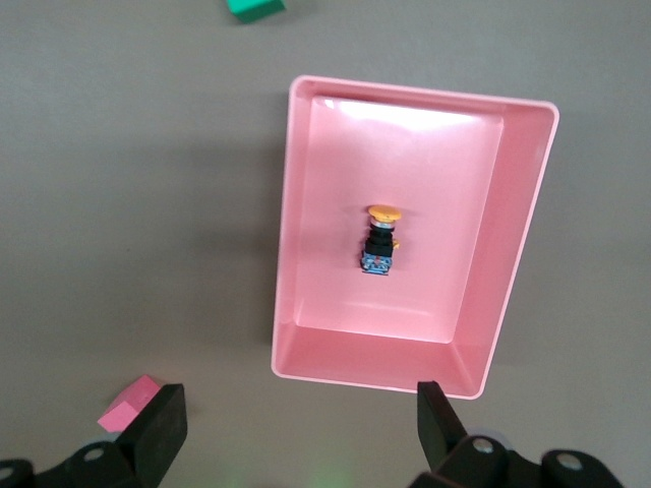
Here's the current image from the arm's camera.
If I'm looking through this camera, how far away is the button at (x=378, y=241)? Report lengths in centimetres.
46.4 centimetres
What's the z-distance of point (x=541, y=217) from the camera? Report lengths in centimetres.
47.3 centimetres
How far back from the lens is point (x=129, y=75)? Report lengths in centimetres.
44.8 centimetres
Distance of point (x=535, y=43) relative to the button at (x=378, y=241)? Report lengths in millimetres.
269 millimetres
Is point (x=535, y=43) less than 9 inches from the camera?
no
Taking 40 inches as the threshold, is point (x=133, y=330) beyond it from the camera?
no
